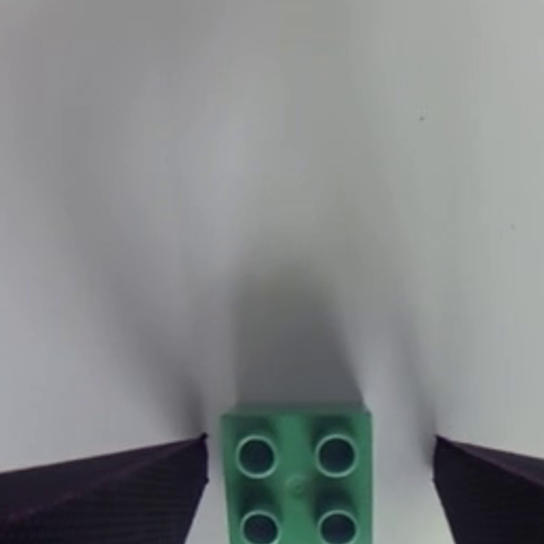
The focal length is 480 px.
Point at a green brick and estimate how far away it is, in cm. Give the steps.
Pixel: (298, 479)
Edges: (224, 476), (372, 476)
Size in pixels = 372 - 224 = 148 px
Physical size ~ 3.2 cm
Distance from the camera = focal length * physical size / size in pixels = 480 * 3.2 / 148 = 10.4 cm
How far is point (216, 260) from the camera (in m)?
0.118
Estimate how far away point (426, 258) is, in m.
0.119
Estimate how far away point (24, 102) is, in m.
0.119
